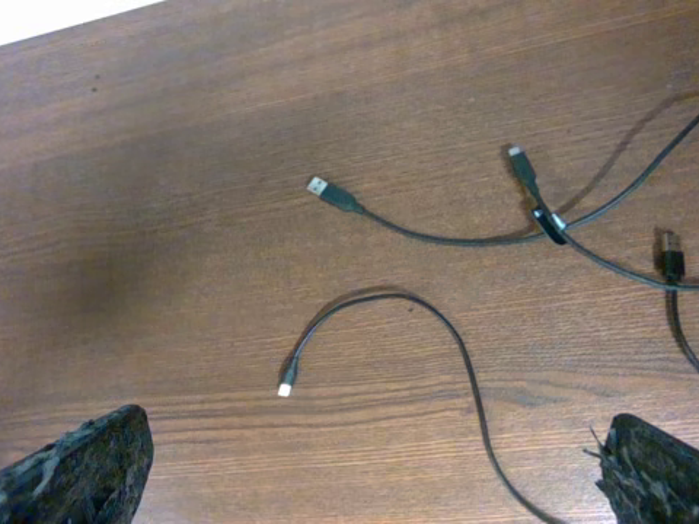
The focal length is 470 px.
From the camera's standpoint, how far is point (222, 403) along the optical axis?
0.373m

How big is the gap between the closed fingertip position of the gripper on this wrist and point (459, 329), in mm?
255

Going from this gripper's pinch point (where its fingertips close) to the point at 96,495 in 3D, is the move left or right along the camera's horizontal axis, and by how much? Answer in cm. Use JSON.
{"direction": "left", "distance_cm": 4.8}

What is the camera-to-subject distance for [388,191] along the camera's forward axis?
37.7 centimetres

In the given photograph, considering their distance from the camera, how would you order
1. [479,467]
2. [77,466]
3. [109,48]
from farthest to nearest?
[109,48]
[479,467]
[77,466]

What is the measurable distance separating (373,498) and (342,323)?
0.409 ft

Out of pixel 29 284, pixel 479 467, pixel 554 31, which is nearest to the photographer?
pixel 479 467

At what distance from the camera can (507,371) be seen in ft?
1.060

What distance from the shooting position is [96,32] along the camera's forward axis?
0.497 meters

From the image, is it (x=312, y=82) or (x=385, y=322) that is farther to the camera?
(x=312, y=82)

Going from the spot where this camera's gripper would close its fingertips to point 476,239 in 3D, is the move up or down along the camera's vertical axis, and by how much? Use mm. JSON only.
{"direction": "up", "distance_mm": 52}

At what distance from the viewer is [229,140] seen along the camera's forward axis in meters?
0.426

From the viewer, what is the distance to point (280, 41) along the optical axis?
0.437m

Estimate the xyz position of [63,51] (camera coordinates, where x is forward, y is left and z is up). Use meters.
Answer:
(0.503, 0.293, 0.216)

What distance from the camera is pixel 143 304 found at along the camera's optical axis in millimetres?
411

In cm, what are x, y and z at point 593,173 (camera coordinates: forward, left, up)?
(33.8, -18.2, 6.6)

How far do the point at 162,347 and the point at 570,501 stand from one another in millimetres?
324

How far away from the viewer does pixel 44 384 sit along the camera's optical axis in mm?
417

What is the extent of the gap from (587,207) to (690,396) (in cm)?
14.3

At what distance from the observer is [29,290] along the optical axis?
1.457 feet

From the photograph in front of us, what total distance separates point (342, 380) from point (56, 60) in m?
0.444

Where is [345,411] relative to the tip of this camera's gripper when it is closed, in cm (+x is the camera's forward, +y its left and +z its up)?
(25.2, 0.8, -7.4)

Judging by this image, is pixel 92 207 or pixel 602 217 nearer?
pixel 602 217

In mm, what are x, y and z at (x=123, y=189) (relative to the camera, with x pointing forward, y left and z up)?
(443, 205, 66)

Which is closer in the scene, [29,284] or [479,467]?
[479,467]

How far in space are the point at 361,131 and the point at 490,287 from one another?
16.7 cm

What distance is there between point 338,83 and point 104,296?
0.274m
